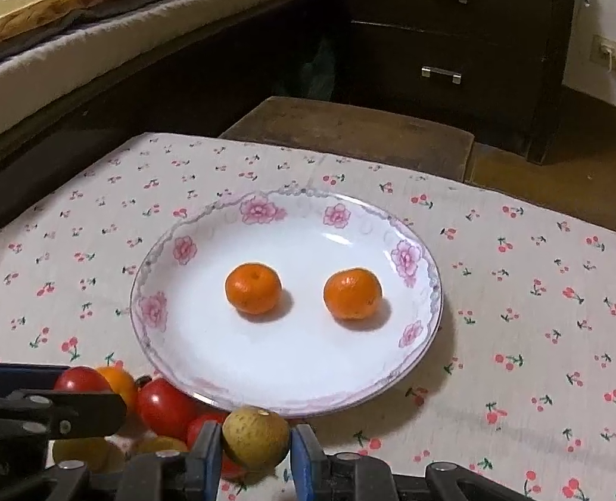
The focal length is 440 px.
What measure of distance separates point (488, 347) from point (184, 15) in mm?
553

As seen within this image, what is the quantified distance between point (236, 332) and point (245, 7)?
0.633 meters

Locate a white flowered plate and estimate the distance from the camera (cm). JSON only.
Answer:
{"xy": [191, 346], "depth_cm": 25.0}

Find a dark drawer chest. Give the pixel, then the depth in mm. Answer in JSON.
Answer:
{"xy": [447, 30], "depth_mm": 883}

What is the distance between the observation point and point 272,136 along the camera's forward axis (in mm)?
501

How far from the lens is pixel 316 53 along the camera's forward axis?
0.975 m

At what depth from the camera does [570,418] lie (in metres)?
0.217

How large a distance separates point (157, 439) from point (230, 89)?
632 millimetres

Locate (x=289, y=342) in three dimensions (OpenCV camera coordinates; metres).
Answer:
(-0.011, 0.054, 0.258)

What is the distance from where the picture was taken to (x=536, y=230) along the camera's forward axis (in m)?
0.344

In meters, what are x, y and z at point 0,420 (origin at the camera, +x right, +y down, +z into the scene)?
(-0.084, 0.044, 0.094)

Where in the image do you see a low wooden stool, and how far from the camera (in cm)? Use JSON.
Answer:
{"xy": [346, 126], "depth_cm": 51.6}

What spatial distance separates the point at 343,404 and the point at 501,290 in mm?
166

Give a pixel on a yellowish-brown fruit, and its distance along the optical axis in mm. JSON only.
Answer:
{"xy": [255, 437], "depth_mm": 128}

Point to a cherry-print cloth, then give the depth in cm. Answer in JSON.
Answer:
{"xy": [548, 346], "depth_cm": 25.8}

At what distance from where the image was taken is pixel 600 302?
11.21 inches

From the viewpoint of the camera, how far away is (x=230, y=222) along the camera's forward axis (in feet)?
1.051

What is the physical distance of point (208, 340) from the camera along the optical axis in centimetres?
25.8

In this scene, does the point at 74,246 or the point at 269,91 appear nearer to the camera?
the point at 74,246

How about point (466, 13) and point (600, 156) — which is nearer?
point (466, 13)

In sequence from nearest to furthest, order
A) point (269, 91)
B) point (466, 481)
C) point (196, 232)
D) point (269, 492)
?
point (466, 481), point (269, 492), point (196, 232), point (269, 91)

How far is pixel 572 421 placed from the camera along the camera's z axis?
21.5cm
